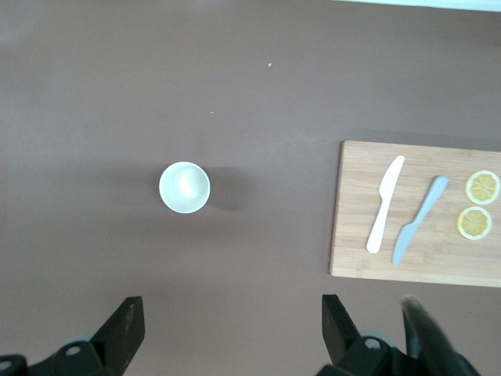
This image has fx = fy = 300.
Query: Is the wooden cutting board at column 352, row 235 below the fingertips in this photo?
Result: no
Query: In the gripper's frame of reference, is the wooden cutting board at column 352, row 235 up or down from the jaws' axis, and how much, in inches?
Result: down 2.4 inches
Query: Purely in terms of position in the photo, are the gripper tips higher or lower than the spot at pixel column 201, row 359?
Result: higher
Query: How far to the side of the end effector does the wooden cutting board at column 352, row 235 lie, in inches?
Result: right 7.4 inches
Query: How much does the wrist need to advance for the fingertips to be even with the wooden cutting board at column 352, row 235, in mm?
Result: 354 millimetres
